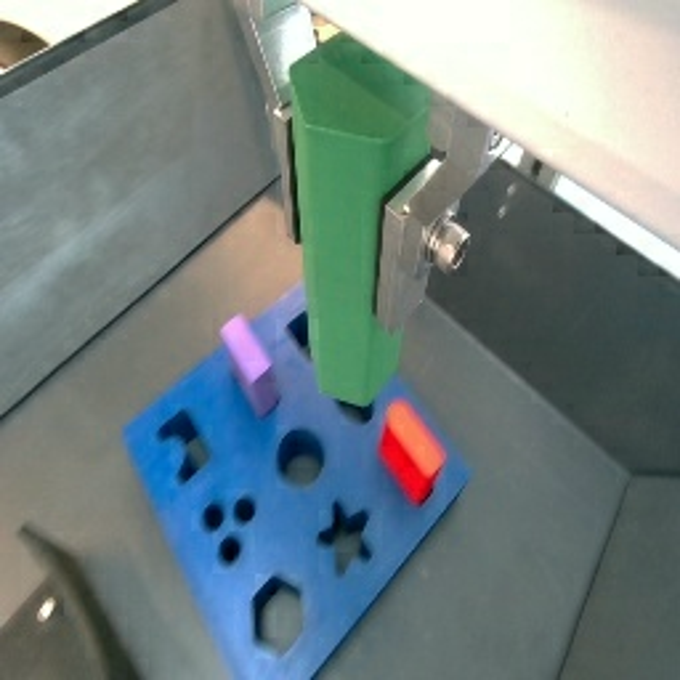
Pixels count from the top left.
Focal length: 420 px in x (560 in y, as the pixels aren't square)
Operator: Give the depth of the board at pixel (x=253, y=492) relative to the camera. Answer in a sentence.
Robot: The board at pixel (x=253, y=492) sits about 35.8 centimetres away.
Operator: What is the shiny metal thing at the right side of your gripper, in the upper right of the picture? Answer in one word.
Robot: Bolt
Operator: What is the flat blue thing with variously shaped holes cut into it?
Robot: It is a board with shaped holes for fitting pieces into.
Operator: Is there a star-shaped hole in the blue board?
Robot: Yes, the blue board has a star-shaped hole.
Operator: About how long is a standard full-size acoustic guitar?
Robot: A standard full-size acoustic guitar is about one metre long.
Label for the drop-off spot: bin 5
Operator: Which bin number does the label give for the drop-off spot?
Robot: The label gives bin 5.
